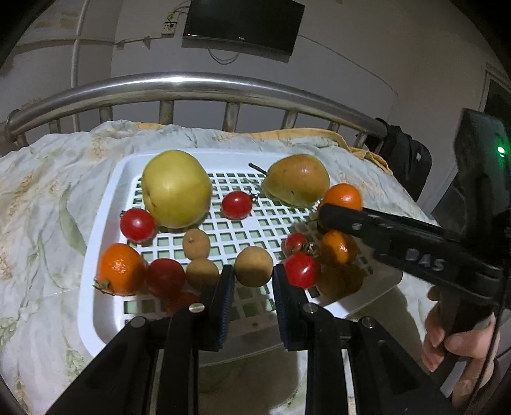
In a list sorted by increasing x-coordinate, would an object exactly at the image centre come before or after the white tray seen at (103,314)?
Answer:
After.
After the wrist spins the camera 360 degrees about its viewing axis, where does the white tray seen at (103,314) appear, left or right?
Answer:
Left.
